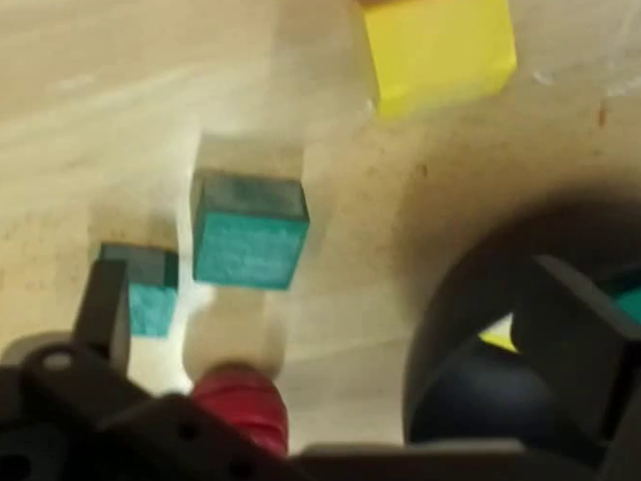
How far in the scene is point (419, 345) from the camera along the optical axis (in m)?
0.290

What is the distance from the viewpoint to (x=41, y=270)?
0.295 m

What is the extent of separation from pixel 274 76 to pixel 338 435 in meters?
0.231

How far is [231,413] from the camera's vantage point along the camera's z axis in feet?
1.059

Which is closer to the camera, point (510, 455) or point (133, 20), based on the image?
point (510, 455)

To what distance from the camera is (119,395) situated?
0.097 meters

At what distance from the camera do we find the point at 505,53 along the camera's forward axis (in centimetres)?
22.1

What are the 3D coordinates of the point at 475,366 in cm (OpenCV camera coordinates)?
(7.7, 6.4, 37.2)

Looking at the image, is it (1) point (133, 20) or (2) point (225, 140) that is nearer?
(1) point (133, 20)

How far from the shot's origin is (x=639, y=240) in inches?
10.11

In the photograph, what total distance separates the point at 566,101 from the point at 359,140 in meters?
0.076

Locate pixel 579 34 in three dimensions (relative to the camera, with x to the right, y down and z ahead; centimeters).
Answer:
(8.7, -7.1, 26.2)

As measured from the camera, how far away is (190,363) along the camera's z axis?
34.7 cm

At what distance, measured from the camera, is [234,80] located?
0.251m

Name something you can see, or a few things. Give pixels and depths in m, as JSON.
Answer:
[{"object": "smaller green block", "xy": [150, 307], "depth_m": 0.285}, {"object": "black bowl", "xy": [457, 296], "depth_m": 0.279}]

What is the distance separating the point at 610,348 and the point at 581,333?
0.035ft

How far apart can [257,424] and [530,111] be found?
0.177 metres

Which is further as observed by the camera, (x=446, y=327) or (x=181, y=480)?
(x=446, y=327)
